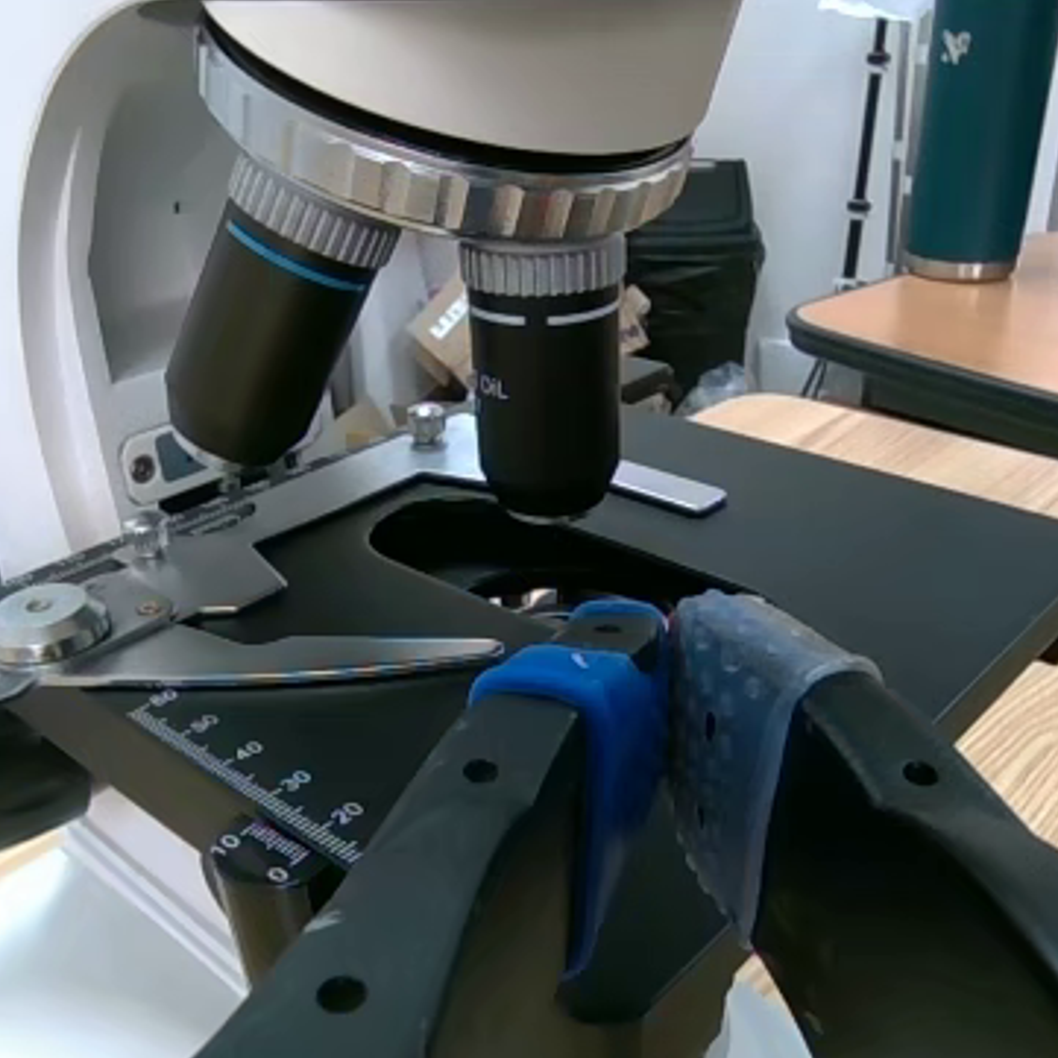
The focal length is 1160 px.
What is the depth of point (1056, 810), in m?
0.404
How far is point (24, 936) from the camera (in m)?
0.281
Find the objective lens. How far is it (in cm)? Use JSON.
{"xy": [549, 382], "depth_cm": 16.1}
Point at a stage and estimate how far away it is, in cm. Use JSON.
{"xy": [854, 543], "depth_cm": 19.3}
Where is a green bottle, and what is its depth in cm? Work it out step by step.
Location: (983, 71)
Endpoints: (923, 97), (1045, 117)
Apparent size = √((1045 − 923)² + (117 − 97)²) = 124 px
Physical size ≈ 9.9 cm
Distance = focal length × physical size / apparent size = 1160 × 9.9 / 124 = 92.6 cm
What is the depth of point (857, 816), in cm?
9.3
